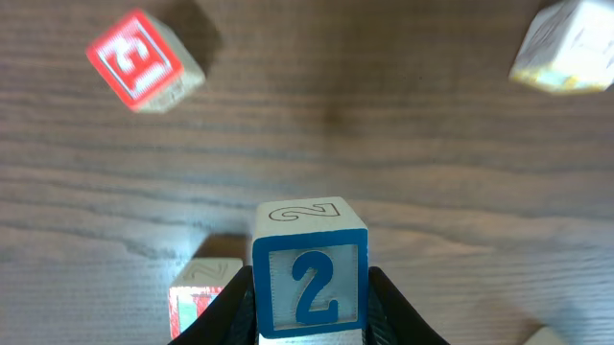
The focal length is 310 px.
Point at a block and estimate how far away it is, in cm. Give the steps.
Pixel: (310, 255)
Opposite edges: (253, 271), (367, 263)
Size in the image = sqrt((367 - 253)**2 + (271 - 263)**2) = 114 px
Actual size ~ 2.9 cm
Distance = focal length * actual size / size in the image = 310 * 2.9 / 114 = 7.9 cm
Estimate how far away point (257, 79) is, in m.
0.158
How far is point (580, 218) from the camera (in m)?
0.175
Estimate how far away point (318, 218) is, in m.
0.088
